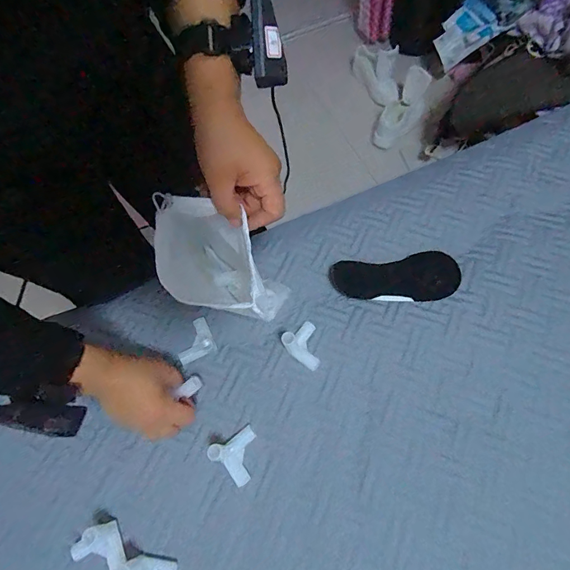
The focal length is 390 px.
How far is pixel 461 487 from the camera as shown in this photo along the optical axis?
1.575ft

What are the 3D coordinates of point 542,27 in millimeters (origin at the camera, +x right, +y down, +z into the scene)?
(709, -711, 1007)

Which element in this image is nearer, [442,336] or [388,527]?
[388,527]

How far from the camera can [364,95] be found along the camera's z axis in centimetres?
148.6

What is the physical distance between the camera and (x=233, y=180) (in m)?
0.362

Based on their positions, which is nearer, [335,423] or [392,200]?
[335,423]

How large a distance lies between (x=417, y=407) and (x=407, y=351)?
3.08 inches

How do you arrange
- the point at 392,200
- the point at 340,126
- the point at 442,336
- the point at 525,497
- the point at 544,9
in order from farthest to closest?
the point at 340,126
the point at 544,9
the point at 392,200
the point at 442,336
the point at 525,497

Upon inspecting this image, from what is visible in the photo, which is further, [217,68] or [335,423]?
[335,423]

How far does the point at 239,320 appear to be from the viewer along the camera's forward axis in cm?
60.0

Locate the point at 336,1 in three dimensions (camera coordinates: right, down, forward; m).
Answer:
(0.210, -1.143, 1.513)

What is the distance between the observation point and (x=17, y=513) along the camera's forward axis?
1.739 ft

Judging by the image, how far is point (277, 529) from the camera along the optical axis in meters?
0.490

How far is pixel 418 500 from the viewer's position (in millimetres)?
484

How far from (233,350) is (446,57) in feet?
4.632

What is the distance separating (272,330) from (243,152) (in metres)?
0.304

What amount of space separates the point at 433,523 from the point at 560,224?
489mm

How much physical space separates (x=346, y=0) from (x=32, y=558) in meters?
1.857

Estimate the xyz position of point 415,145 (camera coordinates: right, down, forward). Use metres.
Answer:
(0.464, -0.495, 1.336)

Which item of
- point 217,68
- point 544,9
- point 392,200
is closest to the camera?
point 217,68

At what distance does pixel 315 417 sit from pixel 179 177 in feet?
1.401

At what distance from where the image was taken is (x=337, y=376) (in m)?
0.554

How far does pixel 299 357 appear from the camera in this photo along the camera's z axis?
1.848ft
